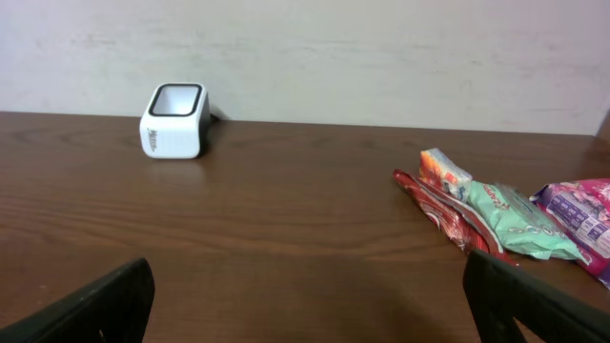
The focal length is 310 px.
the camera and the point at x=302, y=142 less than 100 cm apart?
Yes

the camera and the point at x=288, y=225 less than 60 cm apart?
Yes

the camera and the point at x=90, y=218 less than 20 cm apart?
No

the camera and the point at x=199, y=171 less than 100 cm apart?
Yes

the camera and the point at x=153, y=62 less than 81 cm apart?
Yes

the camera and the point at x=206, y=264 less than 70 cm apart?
Yes

